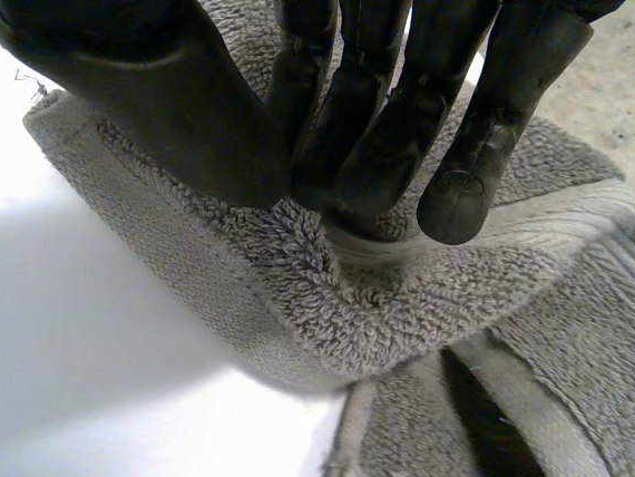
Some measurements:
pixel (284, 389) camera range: 13.3 cm.
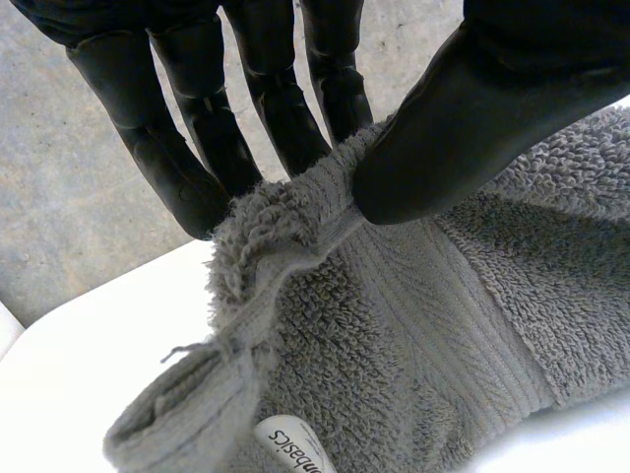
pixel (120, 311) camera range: 46.5 cm.
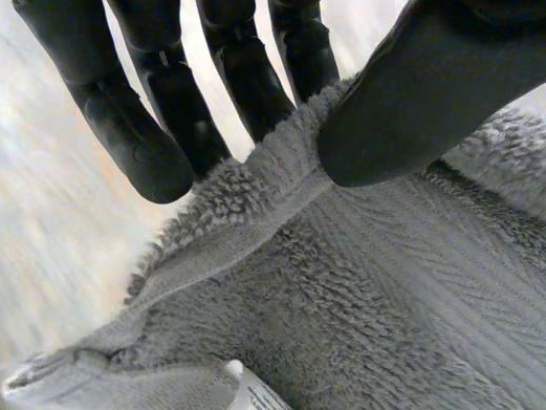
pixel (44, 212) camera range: 55.9 cm.
